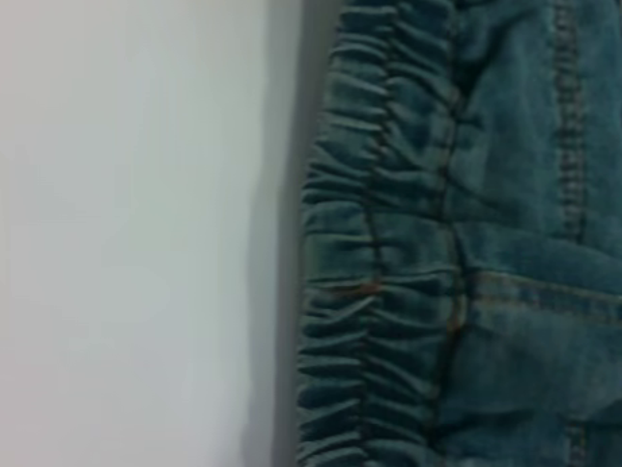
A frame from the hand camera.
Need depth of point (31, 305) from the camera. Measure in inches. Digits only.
7.5
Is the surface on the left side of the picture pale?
Yes, it is.
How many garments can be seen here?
Just one.
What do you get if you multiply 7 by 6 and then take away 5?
37
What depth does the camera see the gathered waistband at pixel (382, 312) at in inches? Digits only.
9.3
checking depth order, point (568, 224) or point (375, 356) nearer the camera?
point (375, 356)
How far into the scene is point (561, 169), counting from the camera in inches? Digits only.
11.3
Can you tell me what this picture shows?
It shows a close-up of a blue denim garment with a gathered, elastic-looking waistband lying against a plain whitish surface.
